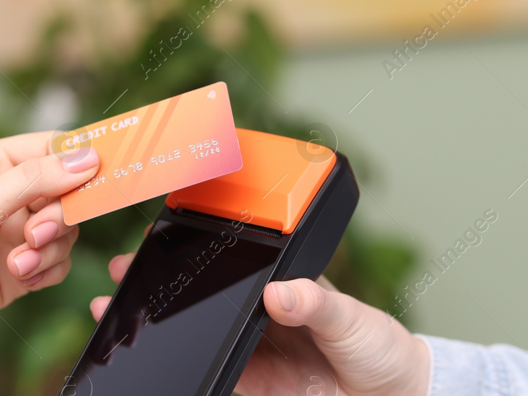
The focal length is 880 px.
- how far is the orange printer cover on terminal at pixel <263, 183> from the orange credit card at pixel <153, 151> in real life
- 55 mm
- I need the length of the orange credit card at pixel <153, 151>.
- 83 mm
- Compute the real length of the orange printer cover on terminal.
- 83 mm
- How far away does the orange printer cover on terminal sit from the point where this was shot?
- 415 mm
